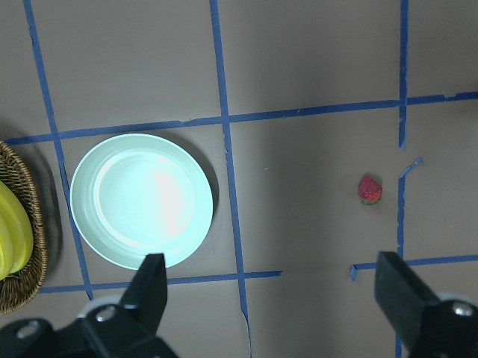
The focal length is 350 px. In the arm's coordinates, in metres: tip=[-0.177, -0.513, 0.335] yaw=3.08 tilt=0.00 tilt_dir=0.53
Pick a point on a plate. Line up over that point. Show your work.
Plate: pixel (142, 197)
Going straight down, the gripper lands at: (259, 155)
Error right in the image ≈ -0.167 m
Error up in the image ≈ -0.055 m
Image right, in the arm's axes = (cos(yaw), sin(yaw)) = (cos(3.08), sin(3.08)) = (-0.998, 0.062)
Image up, in the arm's axes = (-sin(yaw), cos(yaw)) = (-0.062, -0.998)
Move = error right × image right + error up × image up = -0.167 × (-0.998, 0.062) + (-0.055) × (-0.062, -0.998) = (0.170, 0.045) m
New position = tip + move = (-0.177, -0.513) + (0.170, 0.045) = (-0.007, -0.468) m
Length of the move = √(0.170² + 0.045²) = 0.176 m
Lined up to begin with (within 0.02 m)? 0.176 ≥ 0.02, so no
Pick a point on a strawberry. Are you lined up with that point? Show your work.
Strawberry: pixel (369, 188)
Going straight down, the gripper lands at: (259, 155)
Error right in the image ≈ 0.146 m
Error up in the image ≈ -0.043 m
Image right, in the arm's axes = (cos(yaw), sin(yaw)) = (cos(3.08), sin(3.08)) = (-0.998, 0.062)
Image up, in the arm's axes = (-sin(yaw), cos(yaw)) = (-0.062, -0.998)
Move = error right × image right + error up × image up = 0.146 × (-0.998, 0.062) + (-0.043) × (-0.062, -0.998) = (-0.143, 0.052) m
New position = tip + move = (-0.177, -0.513) + (-0.143, 0.052) = (-0.320, -0.461) m
Length of the move = √((-0.143)² + 0.052²) = 0.152 m
Lined up (within 0.02 m)? 0.152 ≥ 0.02, so no
